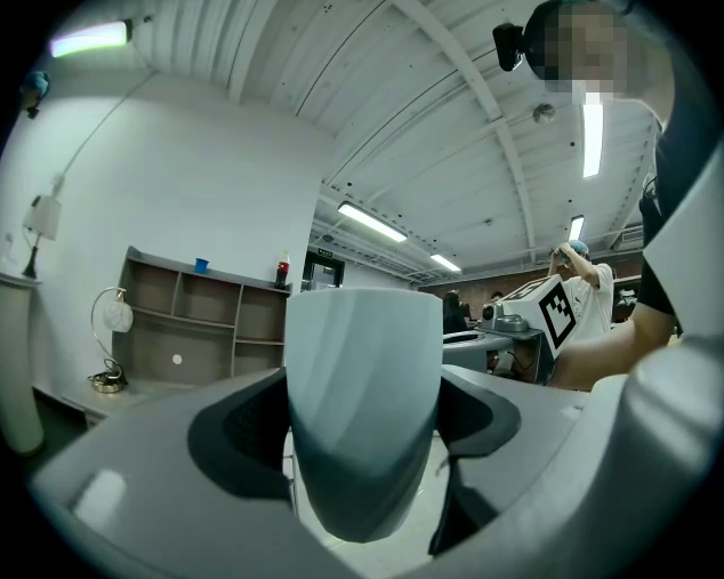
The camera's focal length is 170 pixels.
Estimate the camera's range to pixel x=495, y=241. Approximately 3.14 m
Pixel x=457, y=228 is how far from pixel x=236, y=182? Approximately 3.39 m
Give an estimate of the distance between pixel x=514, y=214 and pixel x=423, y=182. Approximately 1.80 m
